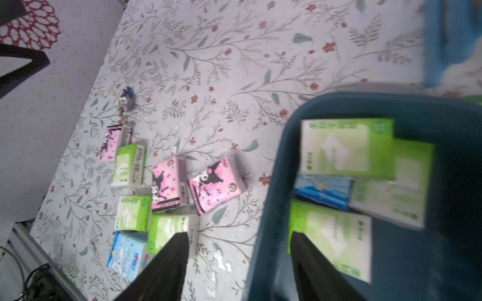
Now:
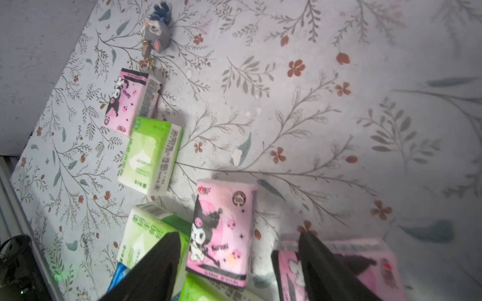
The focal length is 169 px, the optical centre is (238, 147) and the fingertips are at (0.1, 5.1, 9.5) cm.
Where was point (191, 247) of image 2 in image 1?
[152, 197]
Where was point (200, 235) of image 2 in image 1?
[155, 189]
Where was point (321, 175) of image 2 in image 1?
[210, 142]
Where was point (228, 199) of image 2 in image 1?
[165, 165]
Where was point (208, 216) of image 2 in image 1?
[158, 178]
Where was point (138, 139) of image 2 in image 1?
[120, 158]
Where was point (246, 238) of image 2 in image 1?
[176, 179]
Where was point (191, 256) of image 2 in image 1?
[153, 202]
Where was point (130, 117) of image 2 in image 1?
[115, 149]
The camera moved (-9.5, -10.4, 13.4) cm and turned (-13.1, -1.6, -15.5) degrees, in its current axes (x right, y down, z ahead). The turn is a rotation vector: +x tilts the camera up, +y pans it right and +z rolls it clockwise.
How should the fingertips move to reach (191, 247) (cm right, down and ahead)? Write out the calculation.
Same point in image 1: (152, 197)
Lens distortion: small
Corrected for the turn = (152, 197) rotated by (13.1, 1.6, 15.5) degrees = (155, 134)
Shift in y = 134 - 247 = -113 px
Pixels from centre = 134 - 147 = -13 px
Depth = (focal length * move down - pixels from centre * move ahead) / shift = (169 * (-10.4) - (-13) * 13.4) / (-113) = (-1757.6 - (-174.2)) / (-113) = -1583.4 / (-113) = 14.0 cm
Right of the camera: about -3.9 cm
Down from the camera: about 7.7 cm
Offset = (right, down, depth) - fingertips = (-3.9, 7.7, 14.0) - (0.1, 5.1, 9.5) = (-4.0, 2.6, 4.5) cm
Would the fingertips close on that exact spot? no
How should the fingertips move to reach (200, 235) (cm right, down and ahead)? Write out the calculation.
Same point in image 1: (155, 189)
Lens distortion: small
Corrected for the turn = (155, 189) rotated by (13.1, 1.6, 15.5) degrees = (159, 128)
Shift in y = 128 - 235 = -107 px
Pixels from centre = 128 - 147 = -19 px
Depth = (focal length * move down - pixels from centre * move ahead) / shift = (169 * (-10.4) - (-19) * 13.4) / (-107) = (-1757.6 - (-254.6)) / (-107) = -1503 / (-107) = 14.0 cm
Right of the camera: about -3.1 cm
Down from the camera: about 6.8 cm
Offset = (right, down, depth) - fingertips = (-3.1, 6.8, 14.0) - (0.1, 5.1, 9.5) = (-3.2, 1.7, 4.5) cm
Would the fingertips close on that exact spot? no
